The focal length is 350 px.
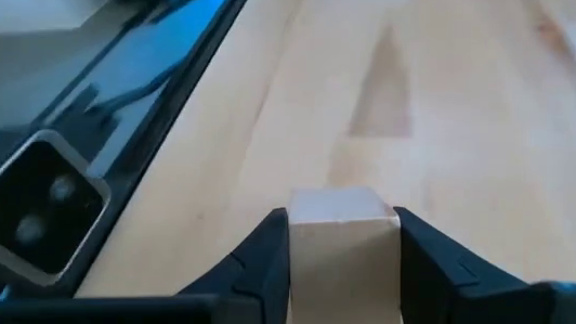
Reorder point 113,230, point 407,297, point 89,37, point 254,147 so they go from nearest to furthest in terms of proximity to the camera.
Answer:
point 407,297
point 113,230
point 254,147
point 89,37

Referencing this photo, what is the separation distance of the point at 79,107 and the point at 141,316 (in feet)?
6.13

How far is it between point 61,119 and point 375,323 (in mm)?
1833

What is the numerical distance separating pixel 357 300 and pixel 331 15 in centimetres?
23.8

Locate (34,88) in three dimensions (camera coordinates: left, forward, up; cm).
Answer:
(128.7, 183.5, 37.3)

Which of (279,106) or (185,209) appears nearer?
(185,209)

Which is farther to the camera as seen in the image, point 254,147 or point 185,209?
point 254,147

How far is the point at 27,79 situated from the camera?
191.4 centimetres

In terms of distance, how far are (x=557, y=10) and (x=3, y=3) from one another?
2875 mm

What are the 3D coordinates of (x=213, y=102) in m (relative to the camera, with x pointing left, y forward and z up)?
(0.045, 0.217, 0.036)

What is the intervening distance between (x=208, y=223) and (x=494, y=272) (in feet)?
0.38

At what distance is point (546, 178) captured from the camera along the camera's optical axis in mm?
143

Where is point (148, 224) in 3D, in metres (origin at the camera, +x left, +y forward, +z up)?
(0.062, 0.160, -0.028)

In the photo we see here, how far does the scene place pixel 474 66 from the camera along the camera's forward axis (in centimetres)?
20.3

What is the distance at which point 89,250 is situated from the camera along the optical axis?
147 millimetres

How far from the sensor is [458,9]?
252 millimetres

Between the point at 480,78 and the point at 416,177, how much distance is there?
0.09m

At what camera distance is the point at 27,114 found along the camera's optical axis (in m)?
1.66

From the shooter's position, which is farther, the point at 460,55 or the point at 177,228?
the point at 460,55

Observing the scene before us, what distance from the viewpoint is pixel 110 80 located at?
1.74 metres

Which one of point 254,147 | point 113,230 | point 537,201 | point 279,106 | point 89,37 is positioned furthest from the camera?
point 89,37

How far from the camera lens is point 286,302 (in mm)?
92

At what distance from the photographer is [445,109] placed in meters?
0.18
